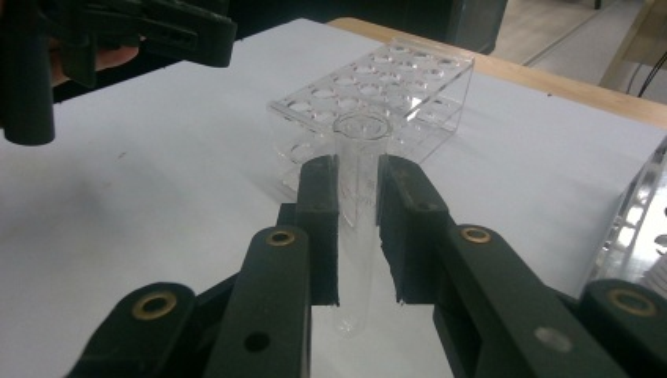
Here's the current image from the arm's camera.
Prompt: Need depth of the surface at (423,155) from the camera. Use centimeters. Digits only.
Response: 29.6

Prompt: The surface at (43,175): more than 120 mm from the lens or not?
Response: Yes.

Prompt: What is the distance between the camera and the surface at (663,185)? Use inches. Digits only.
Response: 6.6

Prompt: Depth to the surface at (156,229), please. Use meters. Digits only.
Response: 0.252

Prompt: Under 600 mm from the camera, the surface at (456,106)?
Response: Yes.

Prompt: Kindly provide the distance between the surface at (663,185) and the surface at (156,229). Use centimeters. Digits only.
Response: 30.6

